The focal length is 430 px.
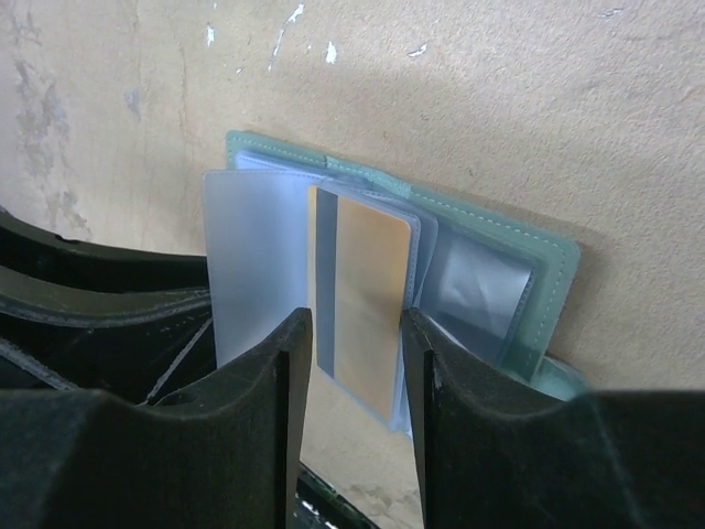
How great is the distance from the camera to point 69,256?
163 millimetres

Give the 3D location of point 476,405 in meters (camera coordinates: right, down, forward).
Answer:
(0.018, 0.021, 0.066)

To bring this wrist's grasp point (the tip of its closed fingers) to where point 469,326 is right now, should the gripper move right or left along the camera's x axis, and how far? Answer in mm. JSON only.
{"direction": "right", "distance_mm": 42}

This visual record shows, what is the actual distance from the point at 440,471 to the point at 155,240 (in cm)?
26.2

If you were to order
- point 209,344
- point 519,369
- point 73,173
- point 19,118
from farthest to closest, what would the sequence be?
point 19,118 > point 73,173 > point 209,344 > point 519,369

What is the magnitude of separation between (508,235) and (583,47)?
0.185 feet

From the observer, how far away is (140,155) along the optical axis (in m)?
0.263

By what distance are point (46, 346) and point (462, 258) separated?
0.139 m

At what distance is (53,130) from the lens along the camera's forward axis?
12.82 inches

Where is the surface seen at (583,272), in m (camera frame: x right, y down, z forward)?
(0.069, 0.001, 0.132)

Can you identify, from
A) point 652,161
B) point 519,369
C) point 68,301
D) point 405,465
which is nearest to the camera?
point 652,161

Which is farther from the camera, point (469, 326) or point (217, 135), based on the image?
point (217, 135)

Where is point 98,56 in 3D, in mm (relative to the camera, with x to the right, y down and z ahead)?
(-155, -127, 254)

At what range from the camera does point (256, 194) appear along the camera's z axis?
0.551ft

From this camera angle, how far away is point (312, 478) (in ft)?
0.890

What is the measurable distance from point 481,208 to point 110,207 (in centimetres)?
27.9

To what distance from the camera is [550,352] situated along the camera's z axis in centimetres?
14.7

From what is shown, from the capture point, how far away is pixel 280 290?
189mm

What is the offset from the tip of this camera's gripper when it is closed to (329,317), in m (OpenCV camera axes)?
(-0.012, 0.004, 0.035)

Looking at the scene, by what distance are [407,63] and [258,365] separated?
10.9 cm

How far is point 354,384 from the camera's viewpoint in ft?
0.616

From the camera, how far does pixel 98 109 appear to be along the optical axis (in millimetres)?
274

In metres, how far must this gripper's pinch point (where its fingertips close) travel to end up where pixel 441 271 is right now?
0.037

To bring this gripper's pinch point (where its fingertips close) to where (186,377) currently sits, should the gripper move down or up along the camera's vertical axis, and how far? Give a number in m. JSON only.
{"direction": "down", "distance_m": 0.028}

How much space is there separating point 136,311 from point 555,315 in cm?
14.2

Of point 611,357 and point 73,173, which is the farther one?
point 73,173

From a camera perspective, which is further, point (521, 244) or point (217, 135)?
point (217, 135)
